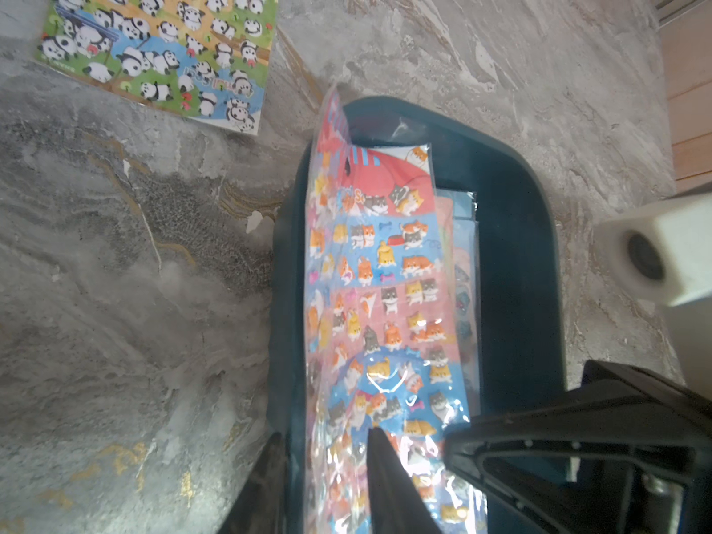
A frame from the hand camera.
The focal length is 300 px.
Operator: Tell me how far into the scene the yellow-green panda sheet at (166, 55) sits, measured from the camera. (Unit: mm) Digits only.
Robot: 143
Operator: Pick the farther one: the spot at pixel (299, 77) or the top sheet at (389, 286).
Robot: spot at pixel (299, 77)
Operator: Tell me which of the spot at pixel (462, 284) and the spot at pixel (265, 74) sits nearer to the lens.
Robot: spot at pixel (265, 74)
Operator: Estimate the camera's range to the spot at pixel (420, 265). (Unit: mm) Digits only.
Robot: 158
Operator: What distance separates the spot at pixel (292, 115) from the camera (mm)? Digits only.
Robot: 176
Operator: What's the depth of the spot at pixel (356, 158) in this frame (mm)? Digits only.
Robot: 156
